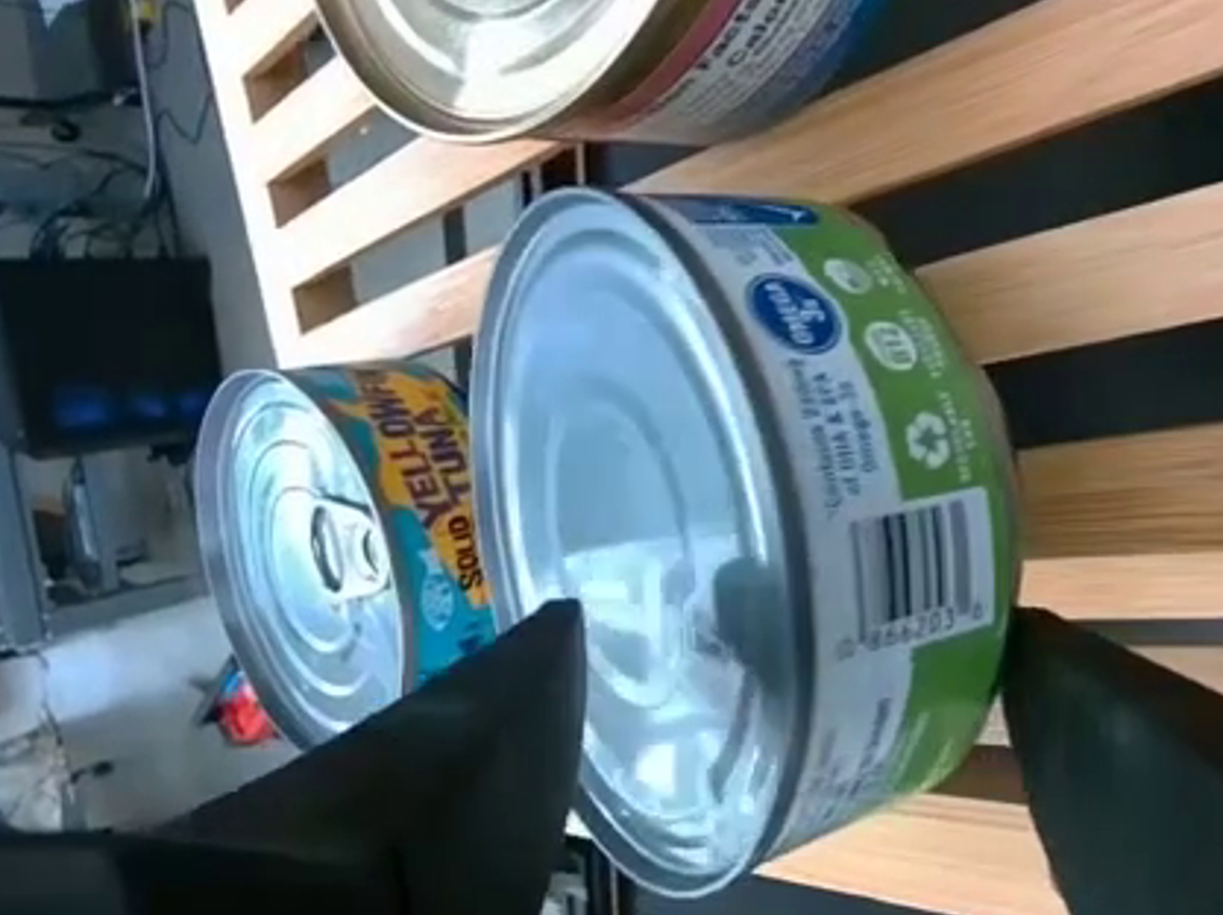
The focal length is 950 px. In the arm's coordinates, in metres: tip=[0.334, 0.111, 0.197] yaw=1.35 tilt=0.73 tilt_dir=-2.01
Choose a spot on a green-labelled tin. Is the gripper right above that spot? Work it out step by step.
Green-labelled tin: at (752, 520)
Where the gripper would land: (803, 649)
Gap right in the picture ≈ 0.004 m
Gap up in the picture ≈ 0.018 m
Picture right, in the arm's axes = (cos(yaw), sin(yaw)) = (cos(1.35), sin(1.35)) = (0.219, 0.976)
Picture up, in the arm's axes = (-sin(yaw), cos(yaw)) = (-0.976, 0.219)
Move = gap right × picture right + gap up × picture up = 0.004 × (0.219, 0.976) + 0.018 × (-0.976, 0.219) = (-0.017, 0.008) m
Target = tip + move = (0.334, 0.111) + (-0.017, 0.008) = (0.317, 0.119) m
Length of the move = √((-0.017)² + 0.008²) = 0.019 m
Lined up (within 0.02 m)? 0.019 < 0.02, so yes
